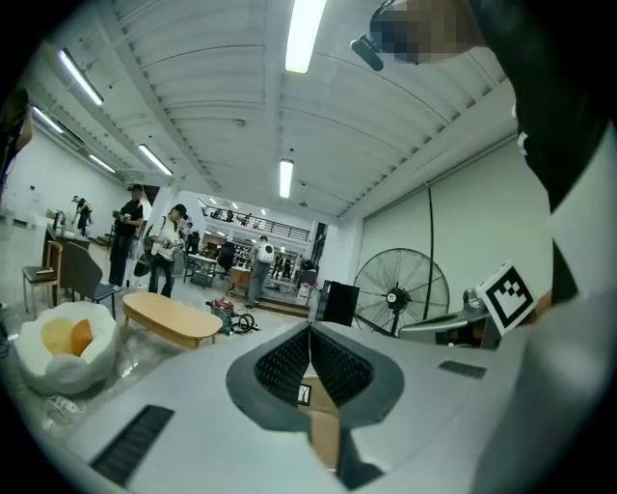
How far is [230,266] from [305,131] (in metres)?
4.092

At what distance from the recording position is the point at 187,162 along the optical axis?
2.385 metres

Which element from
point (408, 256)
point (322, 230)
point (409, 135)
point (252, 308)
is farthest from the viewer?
point (322, 230)

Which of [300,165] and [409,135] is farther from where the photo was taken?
[300,165]

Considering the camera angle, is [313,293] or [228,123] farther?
[313,293]

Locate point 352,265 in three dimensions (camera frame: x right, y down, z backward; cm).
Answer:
(99.4, 42.0, -311.9)

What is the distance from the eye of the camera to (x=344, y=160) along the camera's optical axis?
2098 mm

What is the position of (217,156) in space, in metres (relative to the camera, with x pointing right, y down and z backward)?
(-1.864, -1.870, -2.444)

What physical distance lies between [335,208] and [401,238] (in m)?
2.156

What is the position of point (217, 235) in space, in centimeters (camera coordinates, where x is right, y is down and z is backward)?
(-346.4, -42.3, -507.2)

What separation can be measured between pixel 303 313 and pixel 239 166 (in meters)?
3.679

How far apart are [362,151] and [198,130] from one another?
2.754 metres

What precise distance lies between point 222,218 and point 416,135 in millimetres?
6079

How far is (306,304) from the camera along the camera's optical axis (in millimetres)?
3773

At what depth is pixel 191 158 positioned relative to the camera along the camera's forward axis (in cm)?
236.1

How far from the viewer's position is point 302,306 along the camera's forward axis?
3674mm

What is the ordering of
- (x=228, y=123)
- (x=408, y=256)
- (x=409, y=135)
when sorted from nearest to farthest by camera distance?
(x=408, y=256) → (x=409, y=135) → (x=228, y=123)

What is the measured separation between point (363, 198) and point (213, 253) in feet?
15.216

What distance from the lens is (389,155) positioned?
173.9 centimetres

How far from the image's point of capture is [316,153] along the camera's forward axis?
2090mm

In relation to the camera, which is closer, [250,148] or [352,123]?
[352,123]

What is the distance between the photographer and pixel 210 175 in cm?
317.6

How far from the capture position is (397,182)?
1.896 meters
